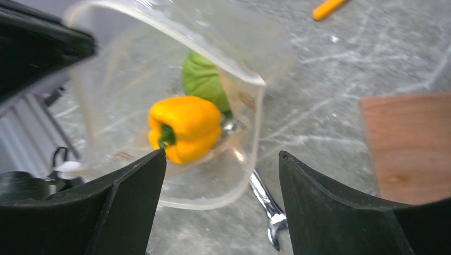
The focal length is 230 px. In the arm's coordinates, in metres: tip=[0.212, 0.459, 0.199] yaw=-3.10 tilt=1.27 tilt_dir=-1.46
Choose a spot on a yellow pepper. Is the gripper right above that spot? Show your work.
Yellow pepper: at (185, 117)
Where the gripper would land: (254, 190)
Offset right in the image ≈ -0.059 m
Offset up in the image ≈ 0.066 m
Image right, in the arm's axes = (cos(yaw), sin(yaw)) = (cos(-3.10), sin(-3.10)) = (-0.999, -0.042)
Image up, in the arm's axes = (-sin(yaw), cos(yaw)) = (0.042, -0.999)
Move = offset right * image right + offset up * image up = -0.059 * (-0.999, -0.042) + 0.066 * (0.042, -0.999) = (0.062, -0.063) m
Goal = tip + move = (0.212, 0.459) + (0.062, -0.063) = (0.274, 0.396) m
Distance to move = sqrt(0.062^2 + (-0.063)^2) = 0.088 m
Lined up (within 0.02 m)? 0.088 >= 0.02, so no
